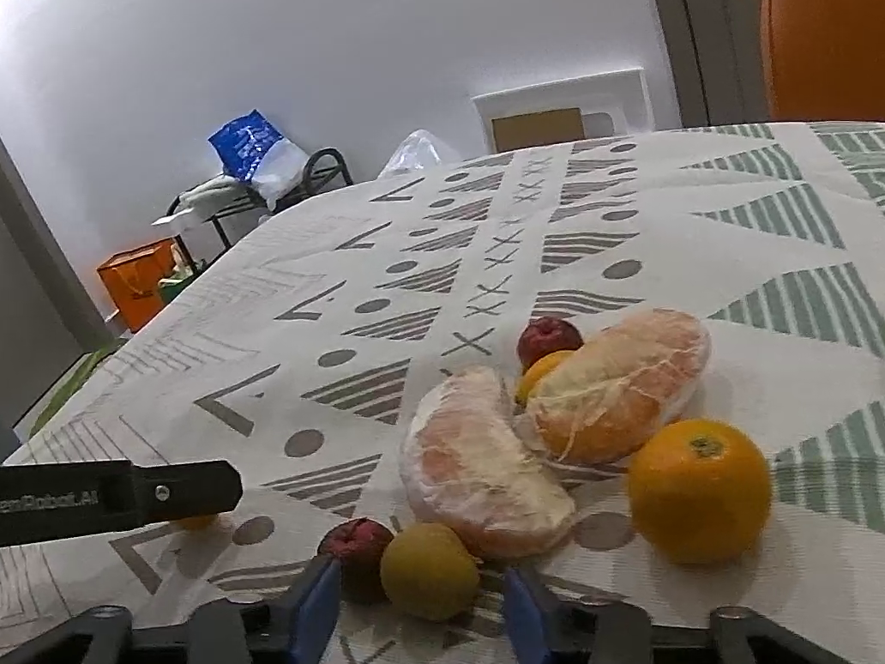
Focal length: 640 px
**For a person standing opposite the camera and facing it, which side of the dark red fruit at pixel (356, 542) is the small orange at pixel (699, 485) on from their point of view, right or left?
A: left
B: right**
A: left

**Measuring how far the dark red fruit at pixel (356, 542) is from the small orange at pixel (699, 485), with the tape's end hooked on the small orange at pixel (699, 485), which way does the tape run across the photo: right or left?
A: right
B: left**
B: left

